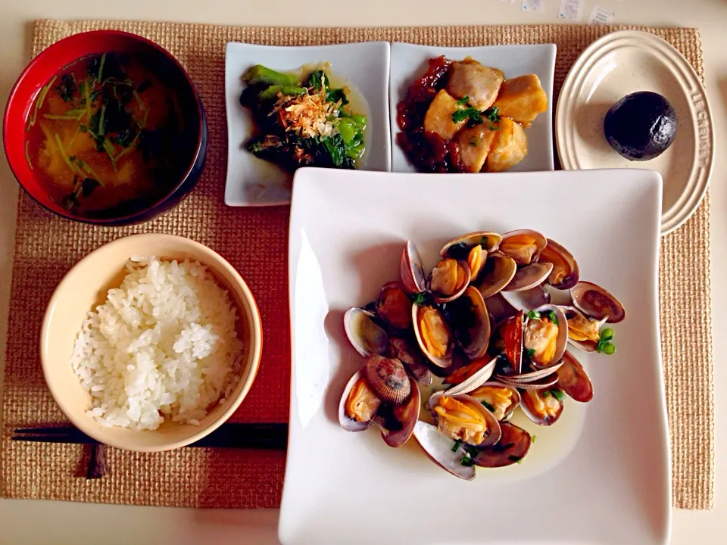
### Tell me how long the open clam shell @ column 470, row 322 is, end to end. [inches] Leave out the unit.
1.5

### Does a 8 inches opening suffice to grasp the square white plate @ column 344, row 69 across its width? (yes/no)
yes

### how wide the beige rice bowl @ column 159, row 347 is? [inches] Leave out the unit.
4.0

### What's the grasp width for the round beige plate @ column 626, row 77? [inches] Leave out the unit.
3.9

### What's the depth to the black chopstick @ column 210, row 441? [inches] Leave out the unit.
17.1

